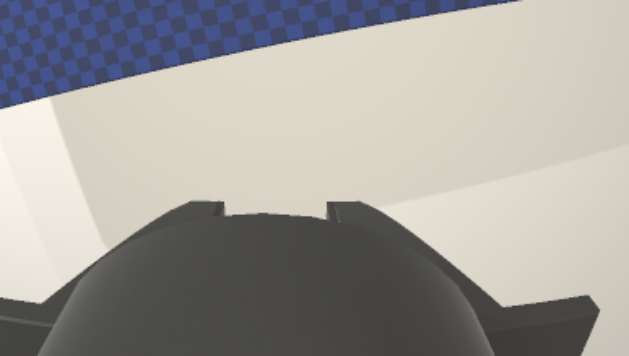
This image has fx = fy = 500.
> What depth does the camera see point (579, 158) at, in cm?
Approximately 122.3 centimeters.
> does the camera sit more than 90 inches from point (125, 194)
No.
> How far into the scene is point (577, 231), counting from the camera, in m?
About 1.328 meters from the camera.
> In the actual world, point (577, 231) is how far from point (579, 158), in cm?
roughly 24.3 centimeters
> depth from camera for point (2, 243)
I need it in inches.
Estimated at 48.0 inches.
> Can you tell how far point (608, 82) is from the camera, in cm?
Approximately 113.4 centimeters.
